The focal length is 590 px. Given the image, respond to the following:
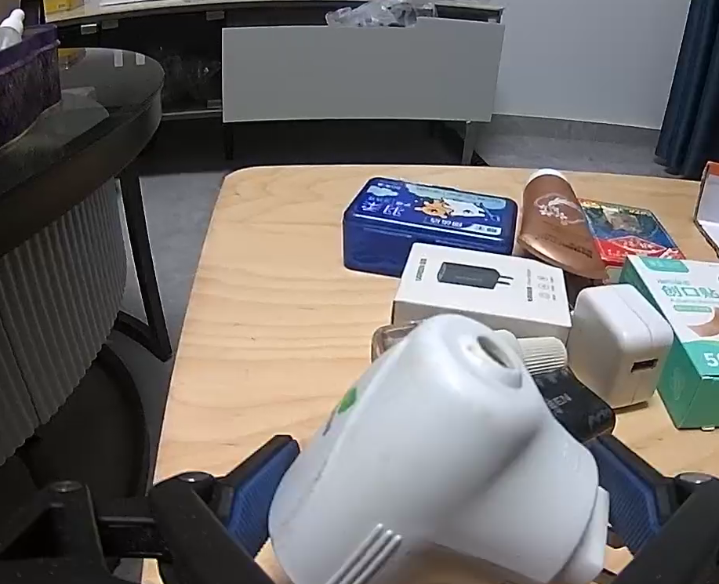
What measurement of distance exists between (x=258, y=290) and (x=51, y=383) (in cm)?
23.1

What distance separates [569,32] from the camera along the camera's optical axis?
1623 millimetres

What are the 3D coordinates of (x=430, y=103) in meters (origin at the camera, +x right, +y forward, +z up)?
(0.150, 1.251, 0.420)

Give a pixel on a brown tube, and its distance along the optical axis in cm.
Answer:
(558, 233), 29.3 cm

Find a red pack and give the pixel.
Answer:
[629,233]

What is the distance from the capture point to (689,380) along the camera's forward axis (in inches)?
8.13

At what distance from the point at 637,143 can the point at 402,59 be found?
1.092 meters

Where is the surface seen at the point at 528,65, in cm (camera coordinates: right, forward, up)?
(51.0, 169.1, 71.8)

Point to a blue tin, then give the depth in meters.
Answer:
(429,226), 0.297 meters

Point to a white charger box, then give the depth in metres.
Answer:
(484, 288), 0.253 metres

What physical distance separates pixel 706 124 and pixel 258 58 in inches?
50.94

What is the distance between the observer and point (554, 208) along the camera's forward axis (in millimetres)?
316

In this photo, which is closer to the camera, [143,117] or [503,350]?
[503,350]

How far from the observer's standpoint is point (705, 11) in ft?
4.563

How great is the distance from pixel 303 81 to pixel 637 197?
0.905 metres

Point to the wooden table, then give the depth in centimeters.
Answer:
(276, 281), 30.7 centimeters

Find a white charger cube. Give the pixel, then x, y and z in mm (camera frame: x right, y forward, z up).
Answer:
[621,343], at (98, 205, -19)

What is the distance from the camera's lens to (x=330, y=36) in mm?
1139

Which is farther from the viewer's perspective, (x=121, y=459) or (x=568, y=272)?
(x=121, y=459)

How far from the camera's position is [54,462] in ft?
1.441

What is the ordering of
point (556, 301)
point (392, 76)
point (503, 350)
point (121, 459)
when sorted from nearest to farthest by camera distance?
1. point (503, 350)
2. point (556, 301)
3. point (121, 459)
4. point (392, 76)

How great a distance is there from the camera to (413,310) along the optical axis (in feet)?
0.804

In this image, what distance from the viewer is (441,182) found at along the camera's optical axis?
1.412ft
